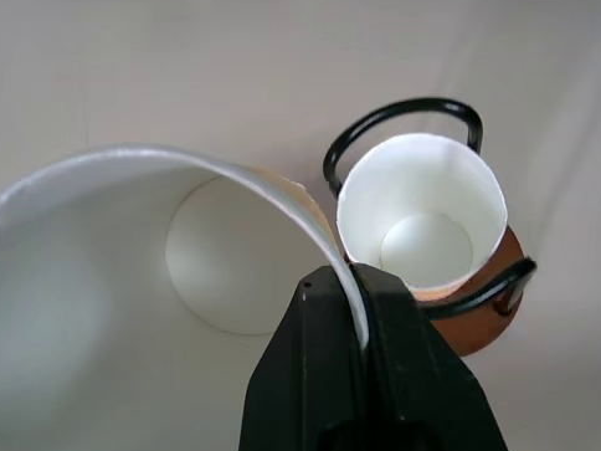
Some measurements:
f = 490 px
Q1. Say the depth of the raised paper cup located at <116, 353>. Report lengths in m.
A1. It's roughly 0.125 m from the lens.

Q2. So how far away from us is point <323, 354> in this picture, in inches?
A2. That's 2.6 in.

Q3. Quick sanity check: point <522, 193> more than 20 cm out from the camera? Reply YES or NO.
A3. YES

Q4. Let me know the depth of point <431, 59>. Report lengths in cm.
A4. The depth is 35.1 cm.

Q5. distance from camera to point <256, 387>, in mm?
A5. It's 64 mm away.

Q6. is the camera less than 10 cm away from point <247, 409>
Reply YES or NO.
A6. YES

